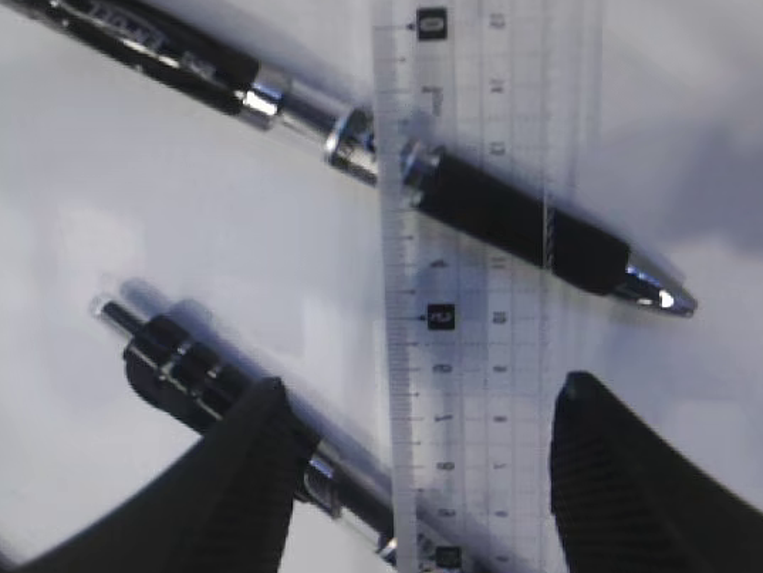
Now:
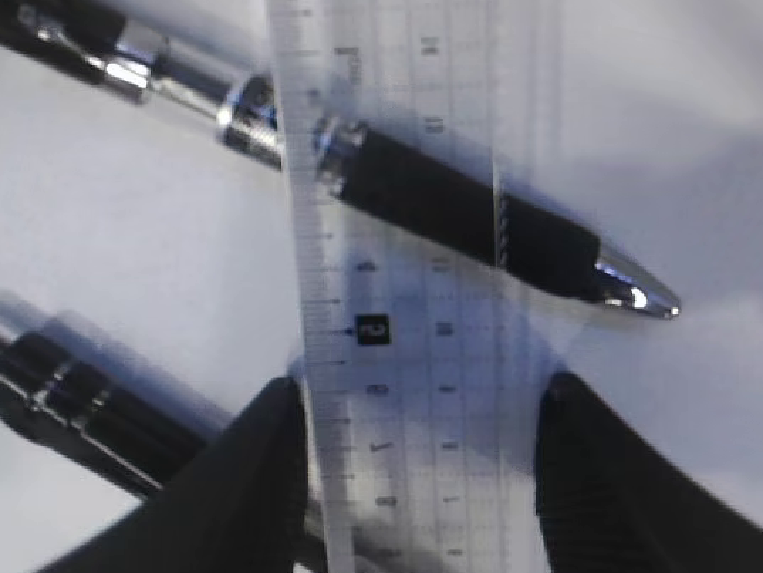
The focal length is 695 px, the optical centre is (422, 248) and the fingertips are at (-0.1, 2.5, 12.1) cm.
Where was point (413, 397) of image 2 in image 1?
[471, 375]
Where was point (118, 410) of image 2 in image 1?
[227, 382]
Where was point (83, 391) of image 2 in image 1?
[200, 365]
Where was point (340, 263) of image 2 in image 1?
[417, 260]
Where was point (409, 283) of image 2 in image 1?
[473, 278]
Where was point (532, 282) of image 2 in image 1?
[572, 282]
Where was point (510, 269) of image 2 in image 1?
[555, 270]
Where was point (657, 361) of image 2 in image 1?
[677, 351]
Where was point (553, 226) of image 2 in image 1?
[590, 235]
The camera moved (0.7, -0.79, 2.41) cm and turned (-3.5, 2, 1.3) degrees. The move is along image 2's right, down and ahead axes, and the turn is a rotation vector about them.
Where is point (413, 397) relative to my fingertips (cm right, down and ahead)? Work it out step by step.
Match in image 1: (471, 375)
Lens distortion: small
Without the rotation = (471, 375) rotated by (3.5, -2, -1.3) degrees = (449, 331)
Parallax in y = 331 − 397 = -66 px
Pixels from centre = 331 − 248 = 83 px
Depth = (focal length × move down − pixels from centre × move ahead) ÷ parallax = (695 × (-0.79) − 83 × 2.41) ÷ (-66) = (-549.05 − 200.03) ÷ (-66) = -749.08 ÷ (-66) = 11.3 cm
Right of the camera = (x − centre x) × depth ÷ focal length = (413 − 422) × 11.3 ÷ 695 = -0.1 cm
Down from the camera = (y − centre y) × depth ÷ focal length = (397 − 248) × 11.3 ÷ 695 = 2.4 cm
Offset = (right, down, depth) − fingertips = (-0.1, 2.4, 11.3) − (-0.1, 2.5, 12.1) = (0.0, -0.1, -0.8) cm
Between the fingers? yes
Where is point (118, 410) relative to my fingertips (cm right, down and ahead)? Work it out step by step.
Match in image 1: (227, 382)
Lens distortion: small
Without the rotation = (227, 382) rotated by (3.5, -2, -1.3) degrees = (205, 344)
Parallax in x = 205 − 118 = 87 px
Pixels from centre = 205 − 422 = -217 px
Depth = (focal length × move right − pixels from centre × move ahead) ÷ parallax = (695 × 0.7 − (-217) × 2.41) ÷ 87 = (486.5 − (-522.97)) ÷ 87 = 1009.47 ÷ 87 = 11.6 cm
Right of the camera = (x − centre x) × depth ÷ focal length = (118 − 422) × 11.6 ÷ 695 = -5.1 cm
Down from the camera = (y − centre y) × depth ÷ focal length = (410 − 248) × 11.6 ÷ 695 = 2.7 cm
Offset = (right, down, depth) − fingertips = (-5.1, 2.7, 11.6) − (-0.1, 2.5, 12.1) = (-5.0, 0.2, -0.5) cm
Between the fingers? maybe
